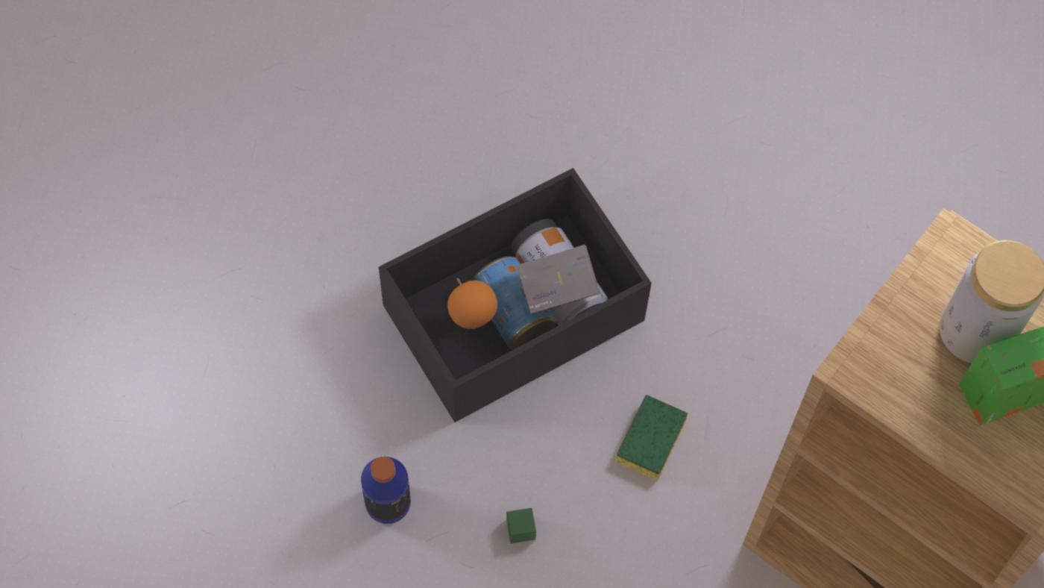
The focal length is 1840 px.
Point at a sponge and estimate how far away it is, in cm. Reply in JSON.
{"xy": [651, 437], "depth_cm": 241.7}
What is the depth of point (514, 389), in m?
2.47
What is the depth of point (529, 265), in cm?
241.1
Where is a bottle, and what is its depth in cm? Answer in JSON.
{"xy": [385, 489], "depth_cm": 230.0}
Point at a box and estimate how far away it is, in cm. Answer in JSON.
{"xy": [558, 279], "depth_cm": 240.6}
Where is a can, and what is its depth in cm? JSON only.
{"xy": [513, 304], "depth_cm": 244.6}
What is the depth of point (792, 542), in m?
2.37
